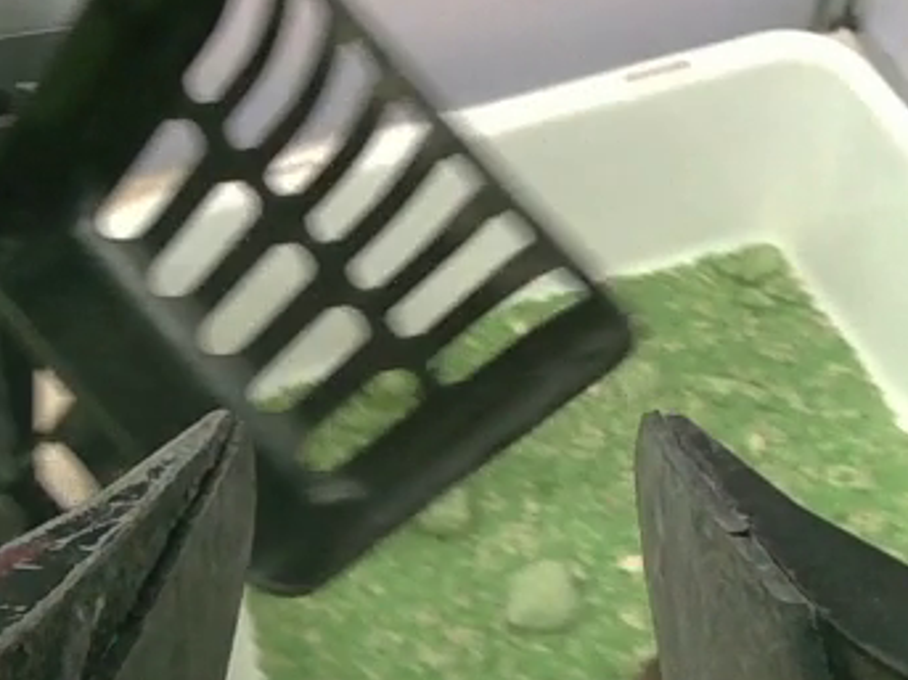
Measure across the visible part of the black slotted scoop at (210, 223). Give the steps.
Real span ≈ 10.1 cm
Edge pixels: (60, 53), (444, 487)
Apparent span = sqrt((444 - 60)^2 + (487 - 53)^2) = 579 px
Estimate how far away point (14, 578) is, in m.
0.091
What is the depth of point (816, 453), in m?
0.615
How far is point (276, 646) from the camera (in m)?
0.565
